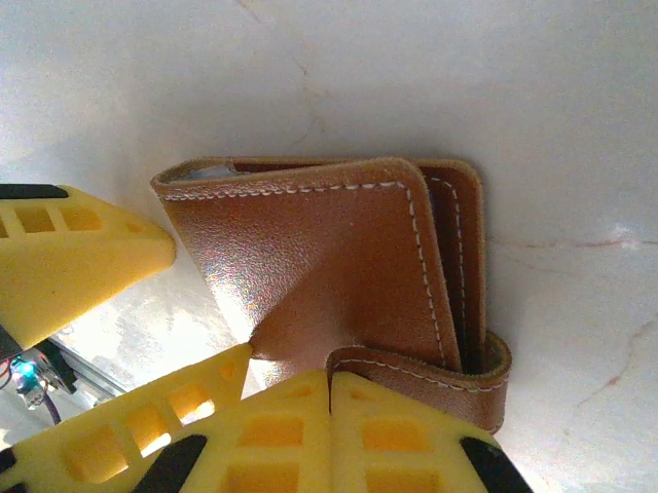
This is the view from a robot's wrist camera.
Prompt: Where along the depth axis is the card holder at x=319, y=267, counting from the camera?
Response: I'd say 3.4 inches.

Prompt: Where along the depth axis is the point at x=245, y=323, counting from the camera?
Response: I'd say 4.7 inches.

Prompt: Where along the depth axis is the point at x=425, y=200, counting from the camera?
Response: I'd say 2.6 inches.

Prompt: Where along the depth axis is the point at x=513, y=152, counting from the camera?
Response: I'd say 2.7 inches.

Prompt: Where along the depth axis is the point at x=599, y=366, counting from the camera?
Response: I'd say 3.3 inches.

